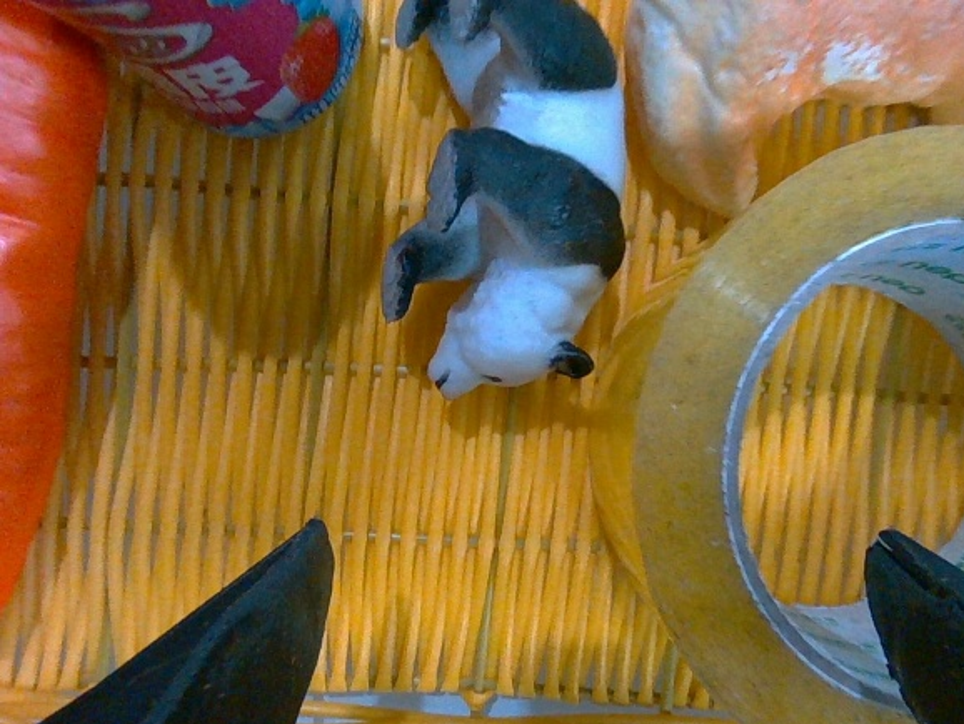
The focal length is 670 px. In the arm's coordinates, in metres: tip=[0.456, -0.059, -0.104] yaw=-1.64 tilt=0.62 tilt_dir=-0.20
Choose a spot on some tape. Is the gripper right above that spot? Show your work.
Tape: at (699, 502)
Going straight down, the gripper lands at: (545, 522)
Error right in the image ≈ 0.017 m
Error up in the image ≈ 0.007 m
Image right, in the arm's axes = (cos(yaw), sin(yaw)) = (cos(-1.64), sin(-1.64)) = (-0.069, -0.998)
Image up, in the arm's axes = (-sin(yaw), cos(yaw)) = (0.998, -0.069)
Move = error right × image right + error up × image up = 0.017 × (-0.069, -0.998) + 0.007 × (0.998, -0.069) = (0.006, -0.017) m
New position = tip + move = (0.456, -0.059) + (0.006, -0.017) = (0.462, -0.076) m
Distance to move = √(0.006² + (-0.017)²) = 0.018 m
Lined up (within 0.02 m)? 0.018 < 0.02, so yes
